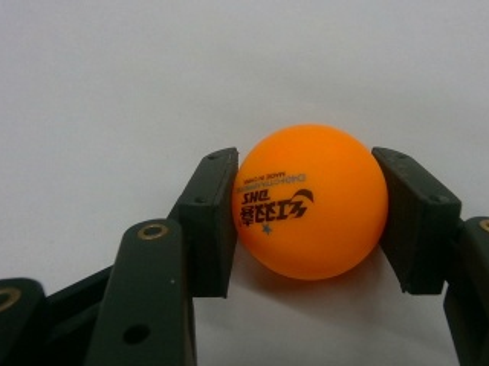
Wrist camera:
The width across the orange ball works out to 3.4cm.
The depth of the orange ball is 6.3cm.
